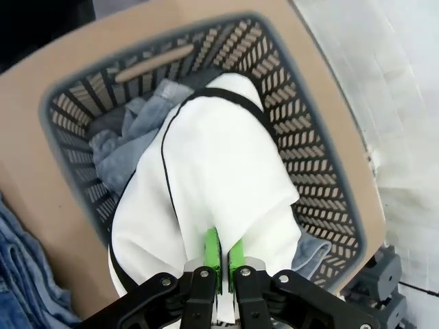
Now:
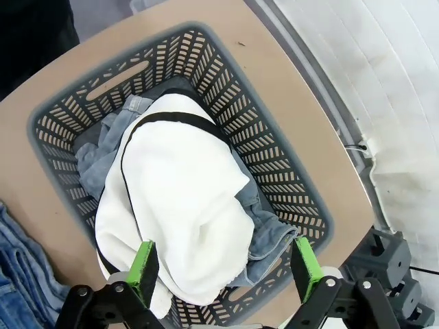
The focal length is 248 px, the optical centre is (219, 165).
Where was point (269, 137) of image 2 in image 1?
[319, 148]
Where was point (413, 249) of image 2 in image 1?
[404, 265]
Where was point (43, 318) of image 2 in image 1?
[38, 322]
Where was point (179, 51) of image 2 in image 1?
[226, 41]
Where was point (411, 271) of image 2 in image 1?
[398, 285]
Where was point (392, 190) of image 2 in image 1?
[390, 205]
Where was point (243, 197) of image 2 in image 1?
hidden
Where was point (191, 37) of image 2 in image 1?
[245, 27]
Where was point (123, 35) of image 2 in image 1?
[156, 13]
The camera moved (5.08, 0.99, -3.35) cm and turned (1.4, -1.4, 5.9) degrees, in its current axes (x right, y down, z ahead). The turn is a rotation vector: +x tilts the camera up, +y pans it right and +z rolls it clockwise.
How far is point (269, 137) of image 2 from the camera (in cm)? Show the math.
Match in image 1: (319, 148)
Lens distortion: too large to triangulate
Depth ≈ 27.5 cm
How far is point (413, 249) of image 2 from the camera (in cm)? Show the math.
Match in image 1: (404, 265)
Lens distortion: too large to triangulate
Depth ≈ 145.1 cm
